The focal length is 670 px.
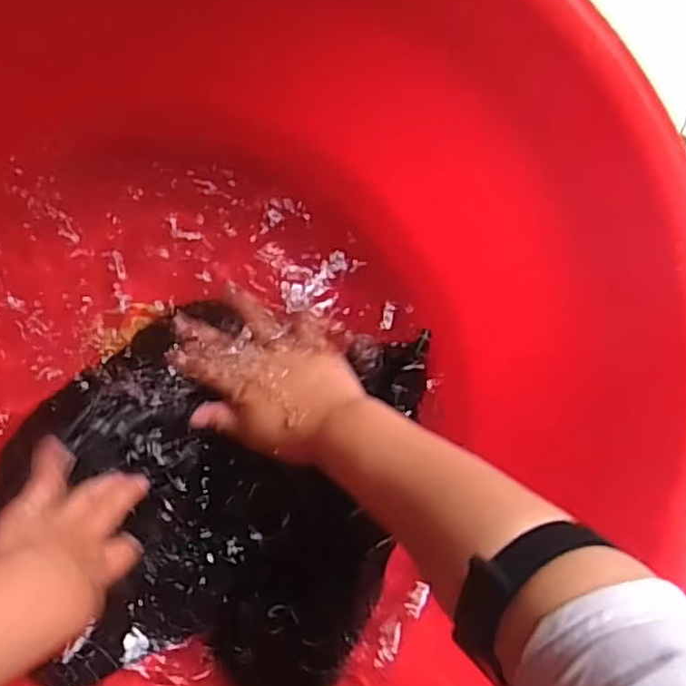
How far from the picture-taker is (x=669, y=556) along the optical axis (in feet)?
1.411

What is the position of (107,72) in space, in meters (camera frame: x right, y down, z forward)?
(-0.167, -0.184, 0.457)

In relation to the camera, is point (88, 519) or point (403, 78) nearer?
point (88, 519)

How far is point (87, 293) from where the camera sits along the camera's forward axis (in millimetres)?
475

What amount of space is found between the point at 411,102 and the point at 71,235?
24.8 centimetres

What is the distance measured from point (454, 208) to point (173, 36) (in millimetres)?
225

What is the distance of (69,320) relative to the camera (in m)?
0.468

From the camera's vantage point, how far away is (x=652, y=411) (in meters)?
0.445

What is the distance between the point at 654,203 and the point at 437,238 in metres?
0.152

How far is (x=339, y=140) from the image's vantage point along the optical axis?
51.8 cm

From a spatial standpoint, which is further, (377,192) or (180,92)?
(377,192)

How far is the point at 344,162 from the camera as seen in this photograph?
0.530 m

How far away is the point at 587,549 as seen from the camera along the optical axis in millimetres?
322

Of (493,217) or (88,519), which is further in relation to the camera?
(493,217)

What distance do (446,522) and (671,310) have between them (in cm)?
18.3

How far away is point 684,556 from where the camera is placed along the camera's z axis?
42.8cm

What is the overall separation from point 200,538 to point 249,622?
72mm

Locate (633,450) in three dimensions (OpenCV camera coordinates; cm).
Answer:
(16.3, 7.0, 45.5)

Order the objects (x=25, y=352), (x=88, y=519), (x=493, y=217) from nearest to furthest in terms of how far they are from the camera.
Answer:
(x=88, y=519)
(x=25, y=352)
(x=493, y=217)

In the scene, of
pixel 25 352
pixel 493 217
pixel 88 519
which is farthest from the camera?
pixel 493 217

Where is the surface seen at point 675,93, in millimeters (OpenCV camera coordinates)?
(278, -216, 735)

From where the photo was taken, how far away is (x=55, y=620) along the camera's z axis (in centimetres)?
29.7

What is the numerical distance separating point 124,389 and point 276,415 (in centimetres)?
11.0
